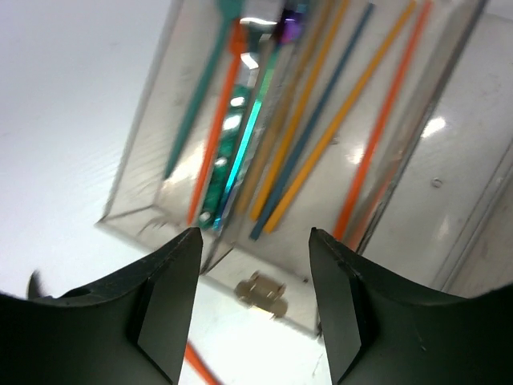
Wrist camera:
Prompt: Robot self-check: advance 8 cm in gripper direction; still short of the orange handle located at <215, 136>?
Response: yes

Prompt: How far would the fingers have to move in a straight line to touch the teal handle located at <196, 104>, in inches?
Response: approximately 5.4 in

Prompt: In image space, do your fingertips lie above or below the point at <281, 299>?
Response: above

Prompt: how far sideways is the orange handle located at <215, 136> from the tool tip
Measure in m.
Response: left: 0.030 m

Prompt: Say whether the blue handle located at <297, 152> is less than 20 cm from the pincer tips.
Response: yes

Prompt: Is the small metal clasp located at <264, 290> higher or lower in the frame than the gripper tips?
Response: lower

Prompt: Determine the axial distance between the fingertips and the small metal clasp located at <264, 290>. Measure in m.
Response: approximately 0.007 m

